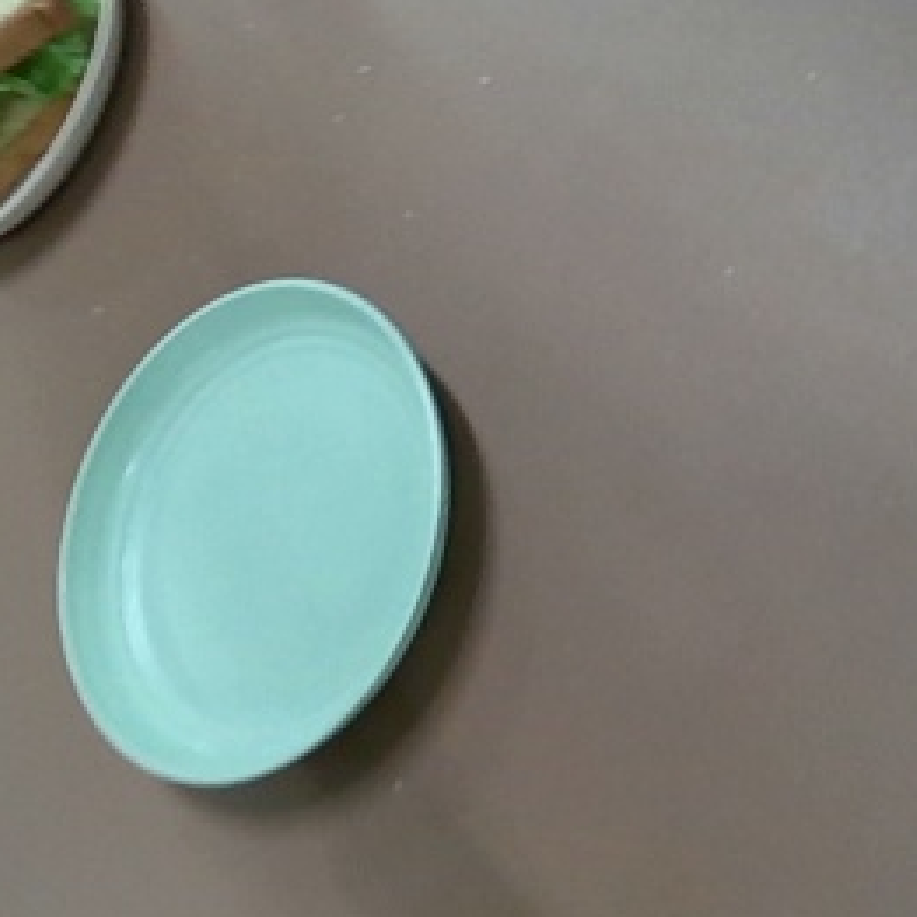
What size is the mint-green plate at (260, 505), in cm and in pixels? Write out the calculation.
Real size: about 19.8 cm
Opposite edges: (172, 779), (336, 288)
Apparent size = sqrt((336 - 172)^2 + (779 - 288)^2) = 518 px
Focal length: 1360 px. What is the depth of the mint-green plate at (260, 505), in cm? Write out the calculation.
Distance from the camera = focal length * real size / apparent size = 1360 * 19.8 / 518 = 52.0 cm
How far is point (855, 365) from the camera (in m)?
0.419
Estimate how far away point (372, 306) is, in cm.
50.8
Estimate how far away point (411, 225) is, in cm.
54.2
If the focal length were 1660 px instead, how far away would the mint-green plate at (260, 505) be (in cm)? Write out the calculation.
Distance from the camera = focal length * real size / apparent size = 1660 * 19.8 / 518 = 63.5 cm
